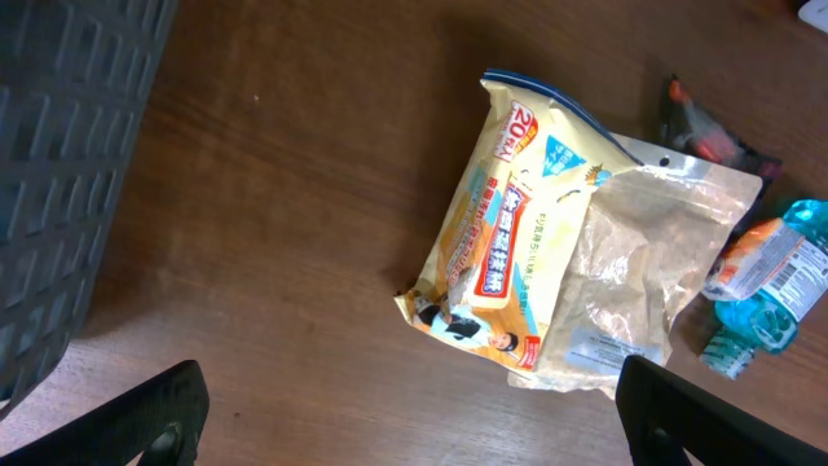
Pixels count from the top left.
**Question:** How far off is the orange-and-yellow packet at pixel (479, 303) from whoever took this picture in m?
**Answer:** ~0.299 m

**Question:** You're trying to reach the blue bottle. Move left or right?
**Answer:** right

**Question:** Give me the depth of the blue bottle. Report lengths in m.
**Answer:** ~0.367 m

